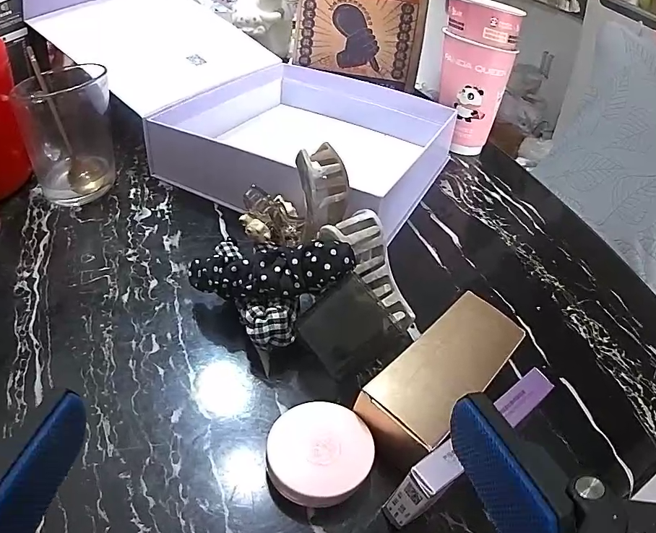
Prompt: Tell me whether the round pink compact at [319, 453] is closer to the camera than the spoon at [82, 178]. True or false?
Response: True.

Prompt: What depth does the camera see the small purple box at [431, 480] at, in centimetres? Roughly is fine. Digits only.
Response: 16

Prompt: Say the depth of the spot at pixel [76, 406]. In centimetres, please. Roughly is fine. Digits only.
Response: 10

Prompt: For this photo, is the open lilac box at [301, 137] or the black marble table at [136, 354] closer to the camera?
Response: black marble table

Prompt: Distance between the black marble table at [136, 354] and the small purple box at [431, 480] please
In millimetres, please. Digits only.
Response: 178

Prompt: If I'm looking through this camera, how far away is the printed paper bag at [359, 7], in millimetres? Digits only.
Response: 458

